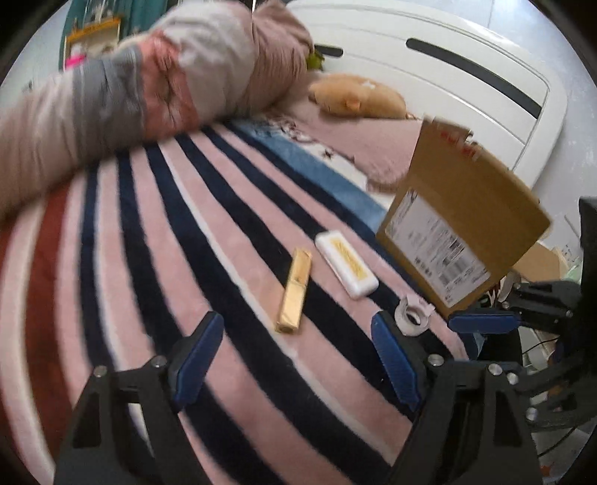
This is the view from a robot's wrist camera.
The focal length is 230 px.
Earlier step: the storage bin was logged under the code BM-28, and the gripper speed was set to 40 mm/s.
(1) How far do you reckon the small tape roll seen at [412, 319] is from the brown cardboard box seen at [459, 231] in m?
Solution: 0.102
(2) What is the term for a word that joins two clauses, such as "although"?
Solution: A conjunction
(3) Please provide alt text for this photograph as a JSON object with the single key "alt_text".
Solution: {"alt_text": "A gripper with blue pads faces a striped bed on which several small objects and a cardboard box rest."}
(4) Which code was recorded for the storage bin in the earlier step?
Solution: BM-28
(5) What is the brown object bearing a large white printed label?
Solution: It is a cardboard box.
(6) the depth at the gold rectangular bar seen at [295, 291] in m?
Solution: 0.203
(7) Which is nearest the camera out of the small tape roll seen at [412, 319] and the spot at [463, 93]?
Solution: small tape roll seen at [412, 319]
(8) Say the depth of the brown cardboard box seen at [459, 231]. Answer in m.
Solution: 0.182
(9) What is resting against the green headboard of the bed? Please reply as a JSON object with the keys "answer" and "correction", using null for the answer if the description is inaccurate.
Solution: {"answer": null, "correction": "The headboard is white with dark accents, not green."}
